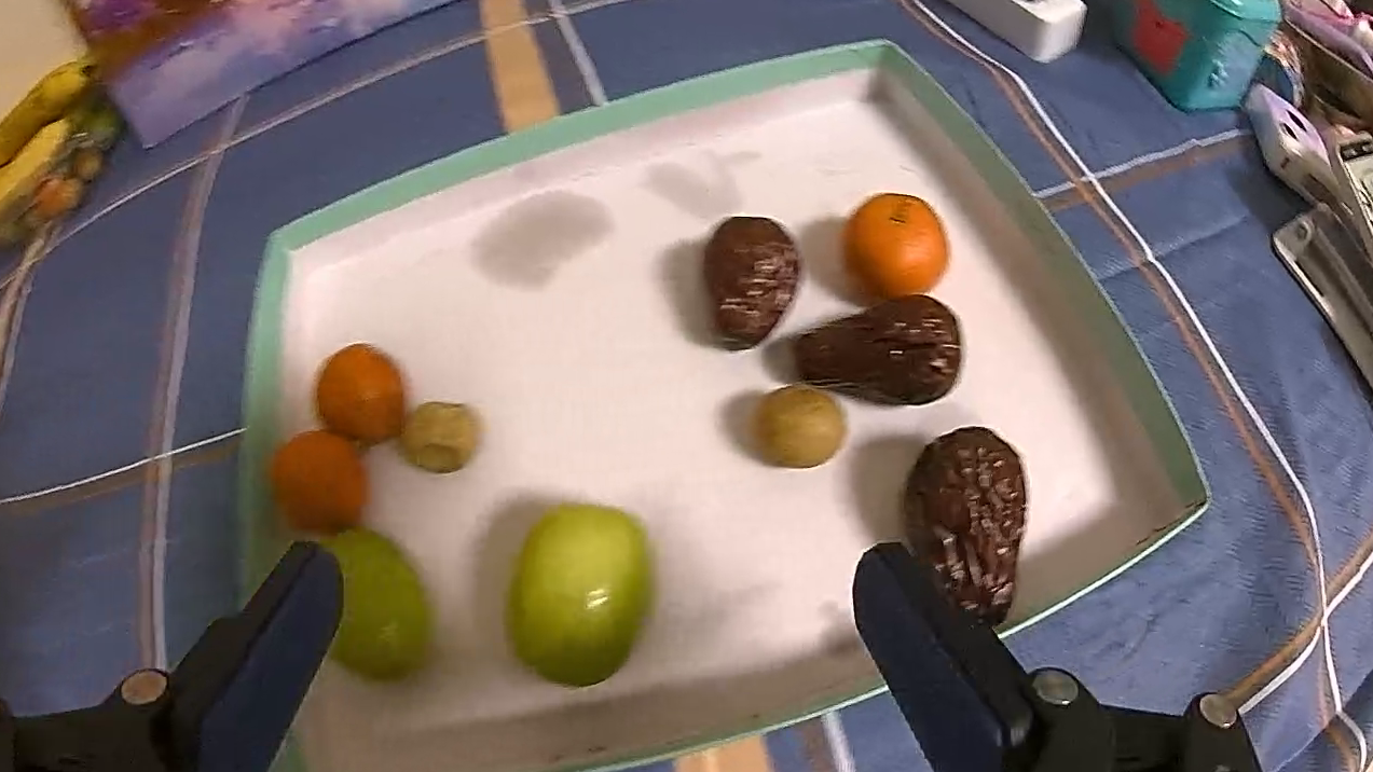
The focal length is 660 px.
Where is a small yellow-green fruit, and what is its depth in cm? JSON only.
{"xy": [797, 425], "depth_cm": 18.3}
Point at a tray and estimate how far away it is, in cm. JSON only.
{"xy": [527, 274], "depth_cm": 26.1}
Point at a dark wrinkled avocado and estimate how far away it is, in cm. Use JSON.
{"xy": [898, 352], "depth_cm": 18.2}
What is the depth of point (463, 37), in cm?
37.0
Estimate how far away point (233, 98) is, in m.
0.417
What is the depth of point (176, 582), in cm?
22.6
